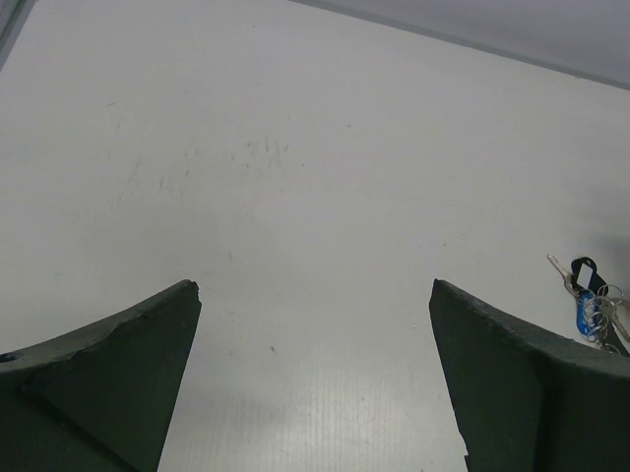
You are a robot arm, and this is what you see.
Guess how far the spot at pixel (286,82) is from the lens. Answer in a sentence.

That's 0.441m.

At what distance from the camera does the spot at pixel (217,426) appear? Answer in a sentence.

Its depth is about 0.301m.

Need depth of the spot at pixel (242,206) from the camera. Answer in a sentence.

That's 0.373m.

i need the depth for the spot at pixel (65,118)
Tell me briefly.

Maybe 0.366m.

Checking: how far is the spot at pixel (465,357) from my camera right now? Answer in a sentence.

It's 0.113m away.

